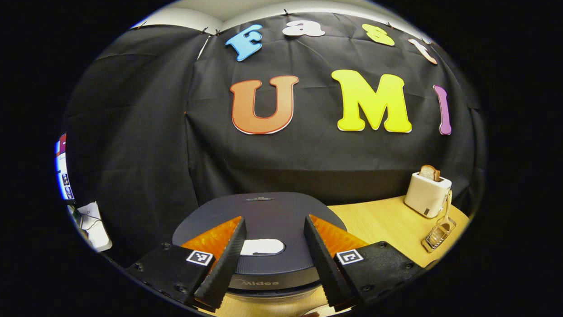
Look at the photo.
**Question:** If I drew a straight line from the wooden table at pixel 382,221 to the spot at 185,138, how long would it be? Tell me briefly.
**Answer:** 94.3 cm or so.

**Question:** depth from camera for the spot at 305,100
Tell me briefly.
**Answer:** 50.2 cm from the camera.

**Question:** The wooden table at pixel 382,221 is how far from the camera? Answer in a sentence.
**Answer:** That's 36.0 cm.

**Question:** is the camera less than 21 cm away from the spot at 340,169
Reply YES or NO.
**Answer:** NO.

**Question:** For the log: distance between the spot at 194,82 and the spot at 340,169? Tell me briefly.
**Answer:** About 87.3 cm.

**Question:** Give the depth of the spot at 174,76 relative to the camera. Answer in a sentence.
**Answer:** The camera is 47.8 cm from the spot at 174,76.

